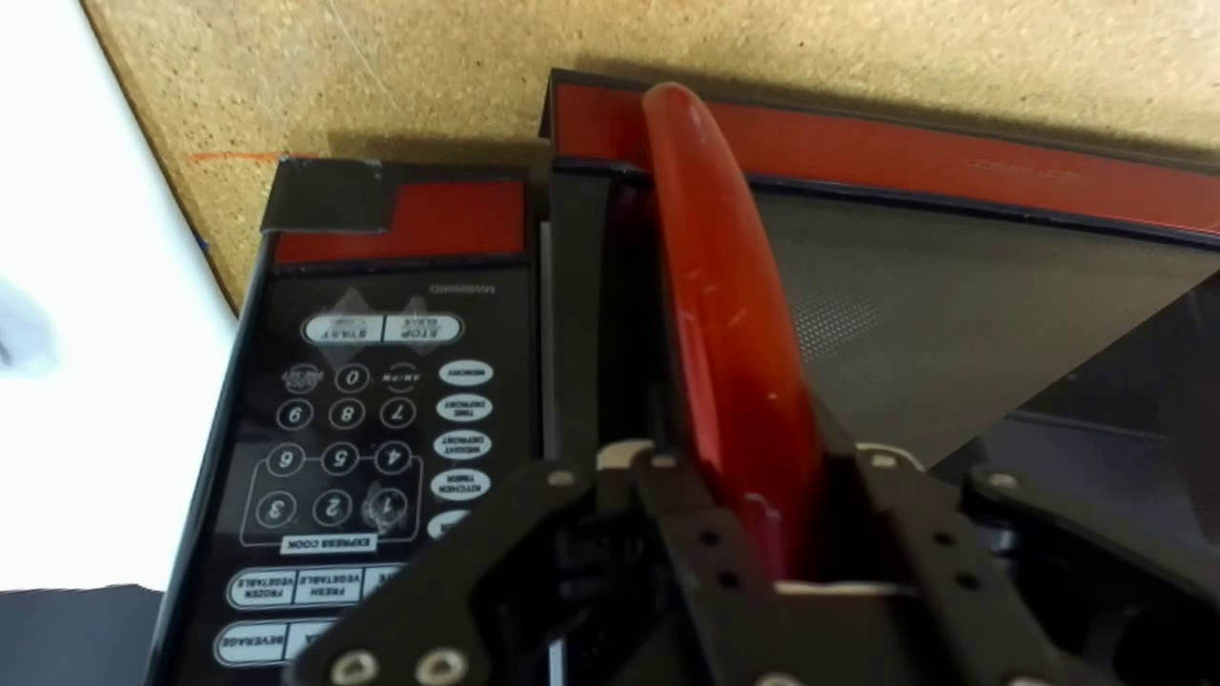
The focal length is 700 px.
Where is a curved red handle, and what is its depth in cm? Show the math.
Position in the image: (739, 353)
Edges: (677, 342), (790, 316)
Size in the image = √((790 - 677)² + (342 - 316)²) = 116 px
Physical size ≈ 2.6 cm
Depth = focal length · physical size / size in the image = 700 · 2.6 / 116 = 15.7 cm
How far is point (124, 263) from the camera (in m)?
0.346
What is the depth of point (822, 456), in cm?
14.0
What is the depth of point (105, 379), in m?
0.424
